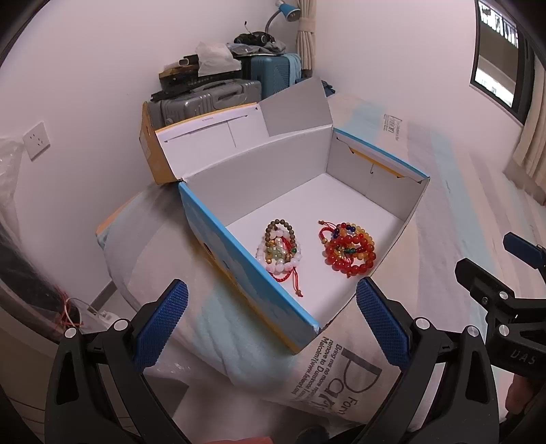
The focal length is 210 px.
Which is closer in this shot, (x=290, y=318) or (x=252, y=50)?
(x=290, y=318)

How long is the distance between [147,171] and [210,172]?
0.70 m

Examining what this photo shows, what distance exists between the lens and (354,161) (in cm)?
40.6

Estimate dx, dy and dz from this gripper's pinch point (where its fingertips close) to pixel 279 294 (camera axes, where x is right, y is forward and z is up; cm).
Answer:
(0.7, 2.1, -1.7)

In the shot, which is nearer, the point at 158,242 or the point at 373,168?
the point at 158,242

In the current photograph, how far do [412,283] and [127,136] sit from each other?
3.178ft

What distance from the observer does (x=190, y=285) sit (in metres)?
0.28

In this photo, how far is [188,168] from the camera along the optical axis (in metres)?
0.46

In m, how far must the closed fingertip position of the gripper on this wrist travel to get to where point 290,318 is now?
0.05

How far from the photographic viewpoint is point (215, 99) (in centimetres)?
61.3

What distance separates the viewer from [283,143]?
1.122 ft

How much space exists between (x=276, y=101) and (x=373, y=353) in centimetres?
58.2

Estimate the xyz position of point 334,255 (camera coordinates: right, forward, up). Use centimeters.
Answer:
(9.6, 30.8, -4.7)

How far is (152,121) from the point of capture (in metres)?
0.63

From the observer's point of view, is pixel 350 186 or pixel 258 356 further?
pixel 350 186

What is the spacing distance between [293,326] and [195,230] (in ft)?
0.62

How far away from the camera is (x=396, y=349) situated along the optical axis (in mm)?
60

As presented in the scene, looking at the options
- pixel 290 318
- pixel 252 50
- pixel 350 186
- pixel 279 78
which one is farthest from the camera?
pixel 279 78

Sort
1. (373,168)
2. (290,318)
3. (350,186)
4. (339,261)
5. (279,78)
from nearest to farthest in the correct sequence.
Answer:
(290,318), (339,261), (373,168), (350,186), (279,78)

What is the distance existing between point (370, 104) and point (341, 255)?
1.08m

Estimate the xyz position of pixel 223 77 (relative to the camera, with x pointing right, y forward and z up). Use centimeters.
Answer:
(-20.0, 70.0, 61.2)

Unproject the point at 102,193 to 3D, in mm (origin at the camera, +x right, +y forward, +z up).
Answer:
(-662, 620, 123)

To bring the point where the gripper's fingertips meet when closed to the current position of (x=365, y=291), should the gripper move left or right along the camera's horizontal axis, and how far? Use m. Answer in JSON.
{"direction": "right", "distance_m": 0.048}

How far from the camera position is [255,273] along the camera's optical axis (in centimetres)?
17.3

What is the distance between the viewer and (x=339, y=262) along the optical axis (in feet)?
0.98

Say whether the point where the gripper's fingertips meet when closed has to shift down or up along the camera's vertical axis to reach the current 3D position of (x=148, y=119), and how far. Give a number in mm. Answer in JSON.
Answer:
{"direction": "up", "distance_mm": 180}
